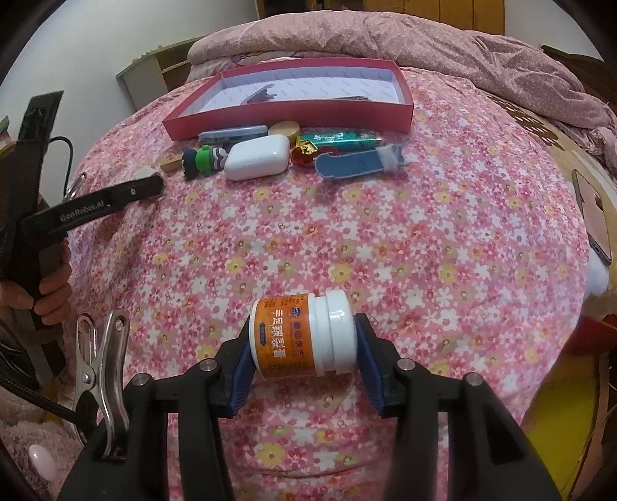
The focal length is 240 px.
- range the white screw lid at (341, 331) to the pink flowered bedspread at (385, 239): 3.0 inches
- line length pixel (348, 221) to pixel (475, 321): 4.1 inches
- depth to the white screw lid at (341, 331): 3.7 inches
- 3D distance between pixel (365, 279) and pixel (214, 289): 3.7 inches
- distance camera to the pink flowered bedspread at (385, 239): 5.7 inches
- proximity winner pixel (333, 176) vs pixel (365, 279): pixel (365, 279)
